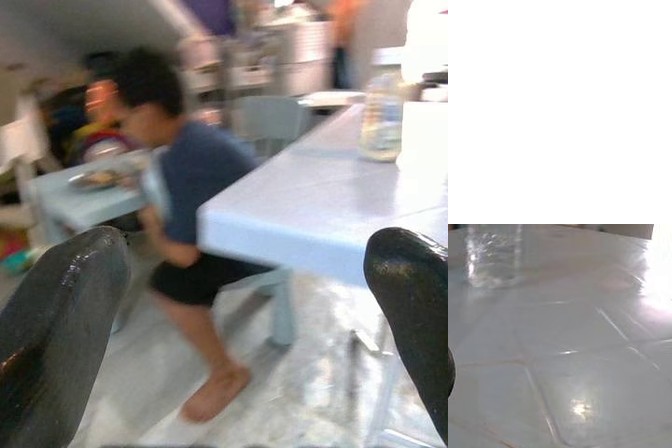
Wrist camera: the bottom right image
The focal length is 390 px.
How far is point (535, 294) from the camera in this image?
1.477 ft

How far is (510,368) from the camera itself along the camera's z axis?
0.290 m

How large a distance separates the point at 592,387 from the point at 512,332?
103mm

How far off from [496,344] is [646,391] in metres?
0.128

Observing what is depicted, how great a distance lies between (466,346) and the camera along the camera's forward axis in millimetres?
314

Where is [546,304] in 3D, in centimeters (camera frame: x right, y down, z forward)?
(-1.6, -3.5, 42.4)

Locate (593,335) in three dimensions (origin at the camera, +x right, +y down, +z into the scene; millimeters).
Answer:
(31, -1, 362)

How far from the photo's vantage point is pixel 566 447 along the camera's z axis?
0.724 ft

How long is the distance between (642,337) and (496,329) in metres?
0.137

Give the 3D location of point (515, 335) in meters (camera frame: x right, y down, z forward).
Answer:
(-0.040, -0.001, 0.343)

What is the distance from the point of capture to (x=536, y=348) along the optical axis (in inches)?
12.78

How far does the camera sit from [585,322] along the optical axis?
38.9 centimetres

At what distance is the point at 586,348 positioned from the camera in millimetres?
335

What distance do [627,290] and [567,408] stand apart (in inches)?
11.20

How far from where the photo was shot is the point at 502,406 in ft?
0.817

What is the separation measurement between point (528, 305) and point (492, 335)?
0.091m

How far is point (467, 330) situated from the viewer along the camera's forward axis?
34.1 cm
